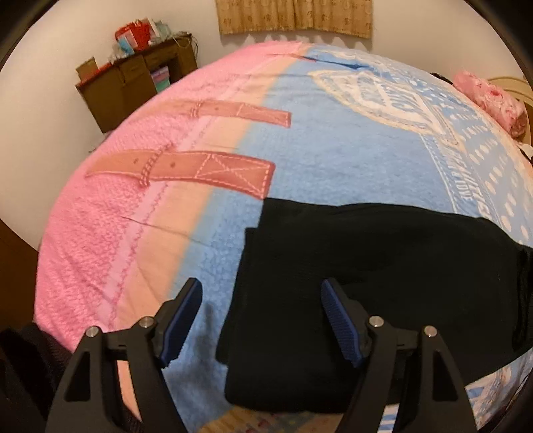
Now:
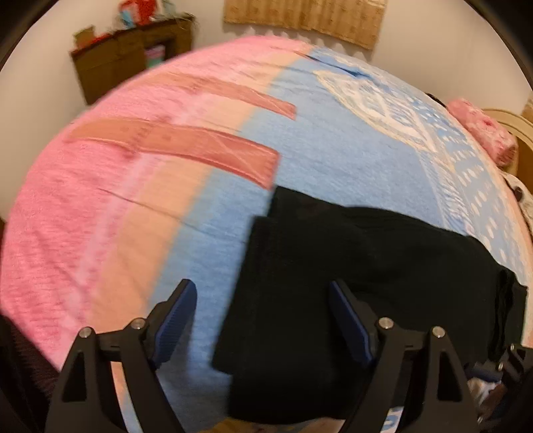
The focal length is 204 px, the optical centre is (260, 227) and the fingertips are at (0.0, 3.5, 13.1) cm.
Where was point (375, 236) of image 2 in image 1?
[371, 233]
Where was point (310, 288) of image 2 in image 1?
[303, 288]
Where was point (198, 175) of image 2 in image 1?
[201, 195]
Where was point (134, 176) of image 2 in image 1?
[146, 203]
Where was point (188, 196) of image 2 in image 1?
[193, 215]
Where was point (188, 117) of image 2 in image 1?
[189, 142]
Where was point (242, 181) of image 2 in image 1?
[239, 196]
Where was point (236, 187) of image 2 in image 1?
[234, 202]
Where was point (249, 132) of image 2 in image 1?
[245, 148]
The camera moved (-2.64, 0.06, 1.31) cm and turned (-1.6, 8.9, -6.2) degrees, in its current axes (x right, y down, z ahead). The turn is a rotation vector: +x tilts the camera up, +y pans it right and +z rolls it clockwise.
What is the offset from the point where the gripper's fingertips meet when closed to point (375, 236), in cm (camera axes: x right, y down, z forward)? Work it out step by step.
Same point in image 1: (371, 233)
Lens distortion: large, but it mostly cancels out here
With the camera's turn undone = (371, 233) rotated by (1.6, -8.9, 6.2) degrees = (332, 237)
Shift in x = 332 - 375 = -43 px
Pixels from centre = 332 - 260 = 72 px
Depth = (focal length · move right - pixels from centre · move ahead) / shift = (204 · (-2.64) - 72 · 1.31) / (-43) = (-538.56 - 94.32) / (-43) = -632.88 / (-43) = 14.7 cm
Right of the camera ≈ 9.3 cm
Down from the camera ≈ 0.8 cm
From the fingertips = (right, down, depth) - fingertips = (9.3, 0.8, 14.7) - (0.0, 3.5, 13.1) = (9.3, -2.7, 1.6) cm
Is that point where the fingertips would close? no
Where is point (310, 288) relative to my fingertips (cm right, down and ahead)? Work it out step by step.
Same point in image 1: (303, 288)
Lens distortion: small
With the camera's turn undone = (303, 288) rotated by (1.6, -8.9, 6.2) degrees = (264, 283)
Shift in x = 264 - 310 = -46 px
Pixels from centre = 264 - 260 = 4 px
Depth = (focal length · move right - pixels from centre · move ahead) / shift = (204 · (-2.64) - 4 · 1.31) / (-46) = (-538.56 - 5.24) / (-46) = -543.8 / (-46) = 11.8 cm
Right of the camera ≈ 3.0 cm
Down from the camera ≈ 3.7 cm
From the fingertips = (right, down, depth) - fingertips = (3.0, 3.7, 11.8) - (0.0, 3.5, 13.1) = (3.0, 0.2, -1.3) cm
Is that point where the fingertips would close? maybe
